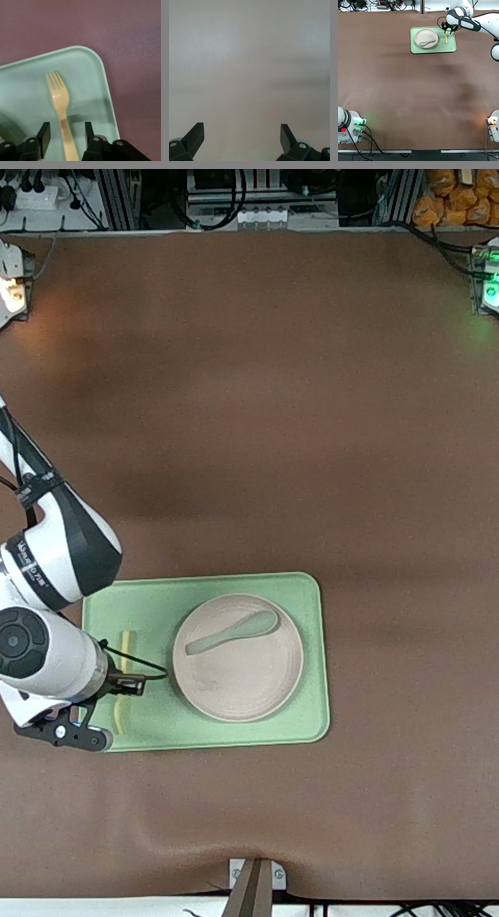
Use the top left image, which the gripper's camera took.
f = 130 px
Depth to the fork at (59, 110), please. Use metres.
0.168 metres
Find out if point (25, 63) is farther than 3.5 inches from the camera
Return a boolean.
true
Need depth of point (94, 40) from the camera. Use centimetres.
16.9 centimetres
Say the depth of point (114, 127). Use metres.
0.178 metres
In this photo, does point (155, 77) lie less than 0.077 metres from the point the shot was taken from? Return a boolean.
false
